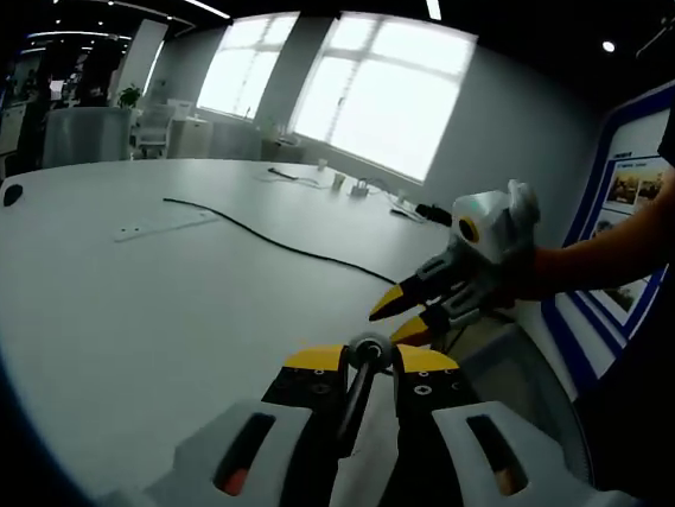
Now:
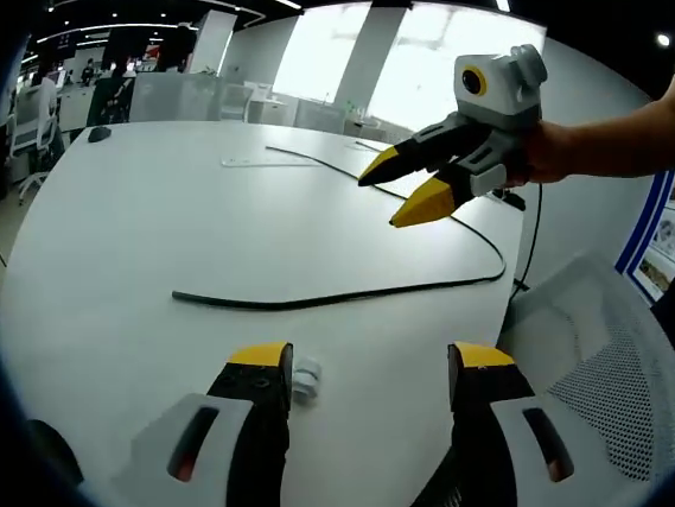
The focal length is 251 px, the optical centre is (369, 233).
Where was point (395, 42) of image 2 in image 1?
[319, 54]
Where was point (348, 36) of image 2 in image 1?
[273, 48]
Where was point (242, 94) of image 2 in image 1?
[165, 114]
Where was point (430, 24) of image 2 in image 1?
[356, 35]
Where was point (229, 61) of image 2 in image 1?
[157, 74]
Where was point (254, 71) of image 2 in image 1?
[179, 86]
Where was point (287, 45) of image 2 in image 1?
[214, 58]
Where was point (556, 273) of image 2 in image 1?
[479, 350]
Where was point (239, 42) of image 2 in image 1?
[168, 54]
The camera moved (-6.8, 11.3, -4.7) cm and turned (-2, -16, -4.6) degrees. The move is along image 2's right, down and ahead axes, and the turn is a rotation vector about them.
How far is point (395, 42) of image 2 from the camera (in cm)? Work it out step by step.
Match in image 1: (319, 54)
Lens distortion: too large to triangulate
Depth ~ 267.9 cm
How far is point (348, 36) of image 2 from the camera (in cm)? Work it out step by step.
Match in image 1: (273, 48)
Lens distortion: too large to triangulate
Depth ~ 311.0 cm
